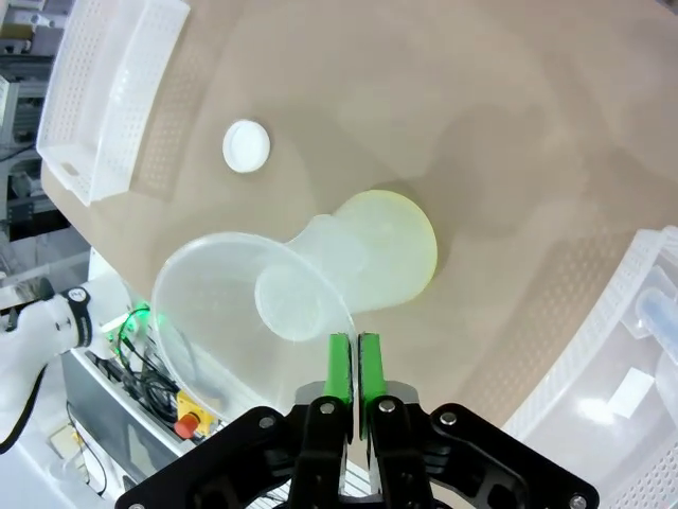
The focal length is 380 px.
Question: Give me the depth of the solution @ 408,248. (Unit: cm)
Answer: Roughly 33.0 cm.

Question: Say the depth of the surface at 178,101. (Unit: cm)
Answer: 41.3 cm, roughly.

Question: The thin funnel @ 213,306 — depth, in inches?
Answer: I'd estimate 7.3 in.

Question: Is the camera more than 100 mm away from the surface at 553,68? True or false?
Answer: True

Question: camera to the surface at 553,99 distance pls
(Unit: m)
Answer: About 0.266 m.

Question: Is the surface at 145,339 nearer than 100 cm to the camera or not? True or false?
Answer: True

